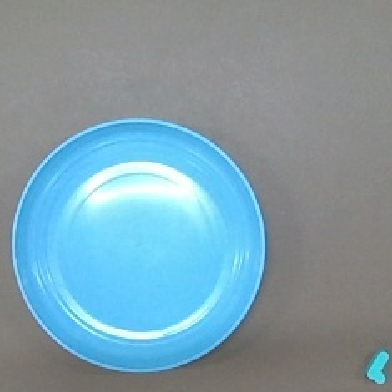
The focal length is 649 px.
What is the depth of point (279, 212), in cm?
52.3
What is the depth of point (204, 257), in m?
0.523
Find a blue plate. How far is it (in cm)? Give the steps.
Pixel: (140, 247)
Endpoints: (12, 245), (265, 245)
Apparent size = 265 - 12 = 253 px
True size ~ 19.9 cm
Depth = focal length * true size / apparent size = 649 * 19.9 / 253 = 51.0 cm
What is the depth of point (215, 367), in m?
0.539
